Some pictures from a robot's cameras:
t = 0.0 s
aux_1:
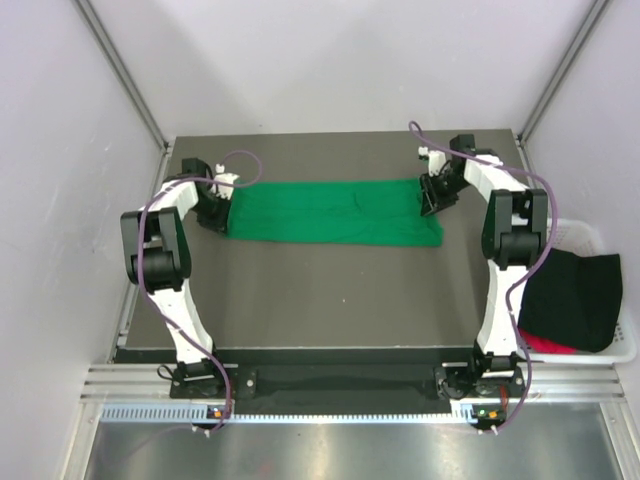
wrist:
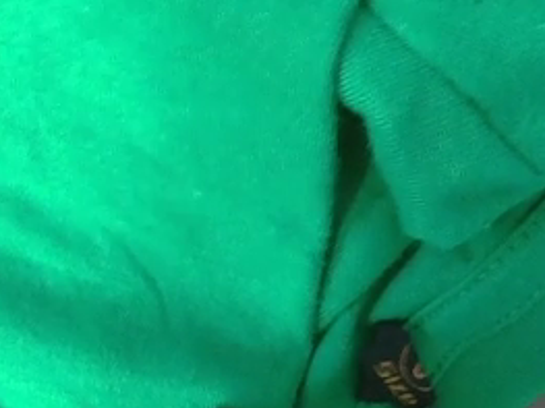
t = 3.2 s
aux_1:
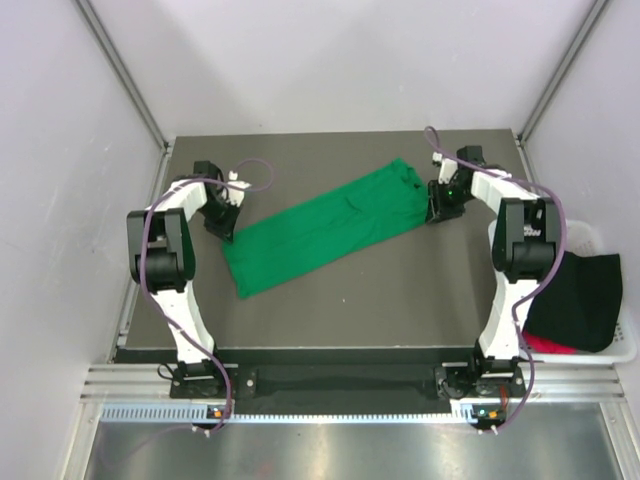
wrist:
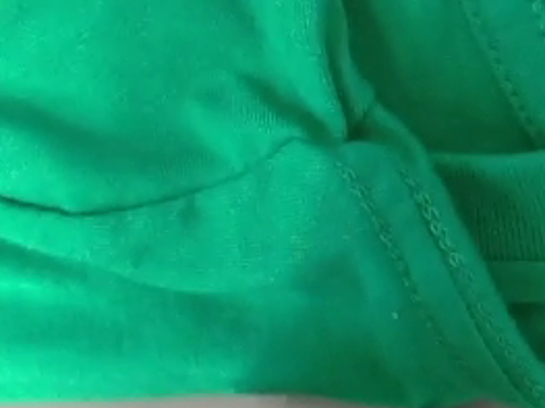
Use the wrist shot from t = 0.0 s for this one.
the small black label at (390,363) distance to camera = 13.9 centimetres
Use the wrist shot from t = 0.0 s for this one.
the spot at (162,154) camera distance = 14.0 centimetres
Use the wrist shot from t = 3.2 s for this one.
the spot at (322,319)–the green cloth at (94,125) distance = 5.4 centimetres
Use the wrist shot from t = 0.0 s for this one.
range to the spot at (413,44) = 10.5 centimetres
